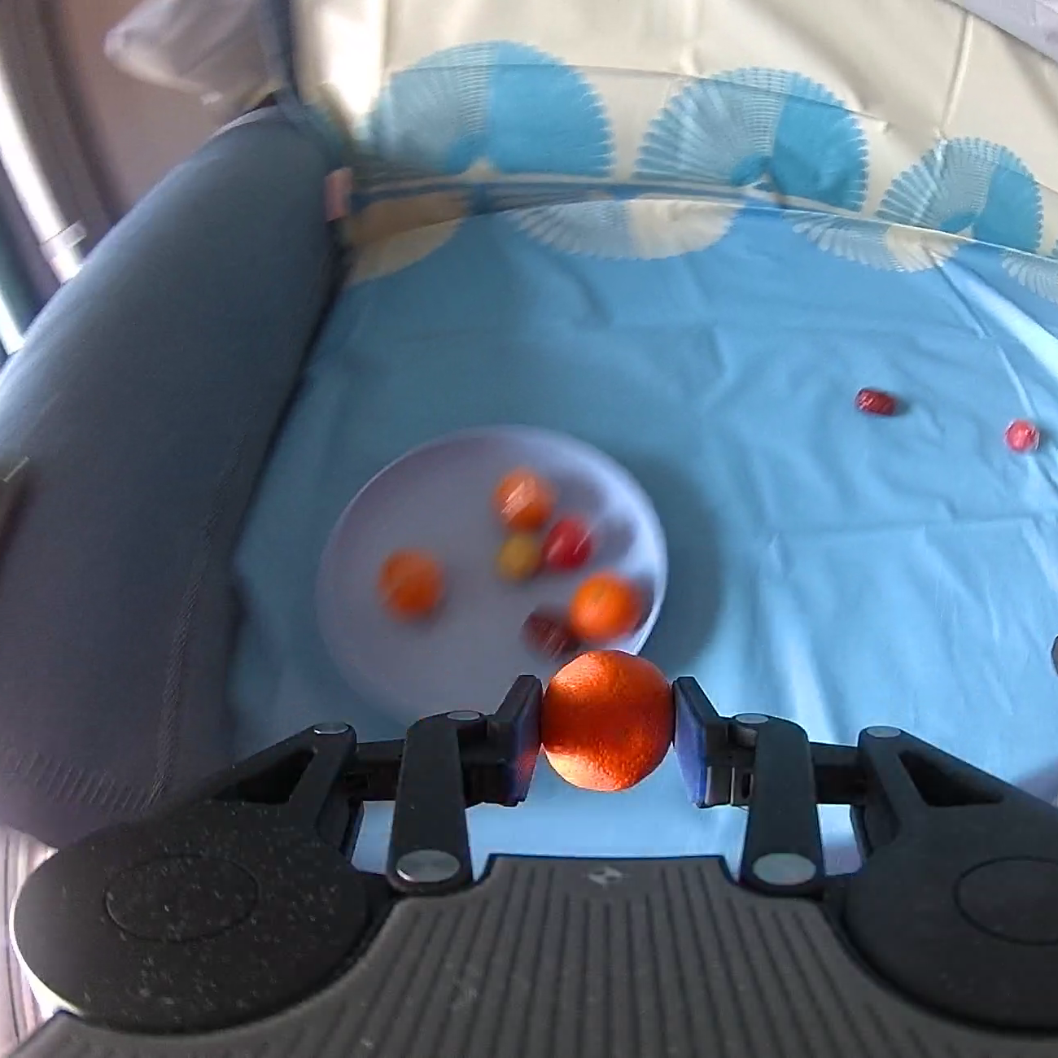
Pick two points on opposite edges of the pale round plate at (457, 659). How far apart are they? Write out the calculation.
True size ≈ 20.8 cm
Opposite edges: (321, 633), (649, 500)
Size in the image = √((649 − 321)² + (633 − 500)²) = 354 px
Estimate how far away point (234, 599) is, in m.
0.33
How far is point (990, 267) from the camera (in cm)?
59.8
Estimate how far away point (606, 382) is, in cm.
45.8
